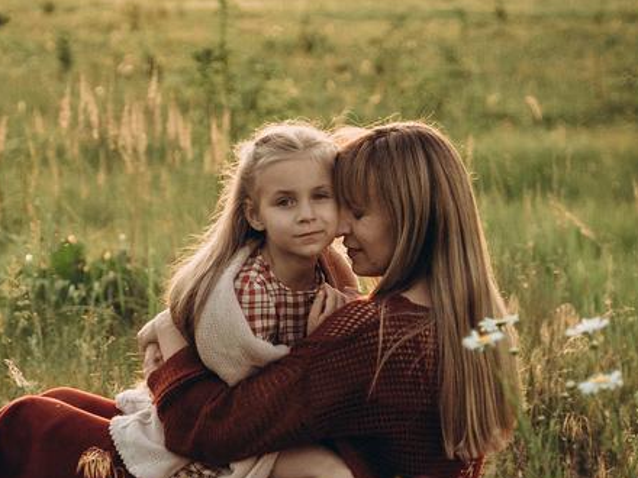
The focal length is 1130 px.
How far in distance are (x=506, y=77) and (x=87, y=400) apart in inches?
609

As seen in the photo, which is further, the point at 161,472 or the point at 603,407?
the point at 603,407

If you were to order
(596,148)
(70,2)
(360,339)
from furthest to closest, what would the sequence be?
1. (70,2)
2. (596,148)
3. (360,339)

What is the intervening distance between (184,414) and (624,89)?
14.2 metres

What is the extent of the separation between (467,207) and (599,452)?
2.89 feet

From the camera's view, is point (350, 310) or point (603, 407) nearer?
point (350, 310)

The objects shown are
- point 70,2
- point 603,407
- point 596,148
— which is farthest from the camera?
point 70,2

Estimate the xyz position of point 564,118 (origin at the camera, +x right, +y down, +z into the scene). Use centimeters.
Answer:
(286, -143, 1350)

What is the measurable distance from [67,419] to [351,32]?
27.0m

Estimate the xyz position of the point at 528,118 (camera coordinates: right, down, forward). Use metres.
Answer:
(2.42, -1.41, 13.37)

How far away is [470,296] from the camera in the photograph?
3065 millimetres

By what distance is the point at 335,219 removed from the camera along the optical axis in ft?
10.3

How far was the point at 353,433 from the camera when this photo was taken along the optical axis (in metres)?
3.06

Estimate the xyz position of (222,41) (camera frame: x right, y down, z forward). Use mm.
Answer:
(-705, -1448, 8210)

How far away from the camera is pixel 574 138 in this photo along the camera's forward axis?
1125cm

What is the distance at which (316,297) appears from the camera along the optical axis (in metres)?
3.13

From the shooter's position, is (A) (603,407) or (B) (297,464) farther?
(A) (603,407)

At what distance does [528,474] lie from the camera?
149 inches

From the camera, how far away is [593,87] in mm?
16395

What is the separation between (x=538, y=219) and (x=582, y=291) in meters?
1.45

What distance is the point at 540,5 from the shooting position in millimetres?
47375

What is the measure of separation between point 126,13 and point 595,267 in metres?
29.2

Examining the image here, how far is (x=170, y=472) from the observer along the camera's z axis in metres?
3.17
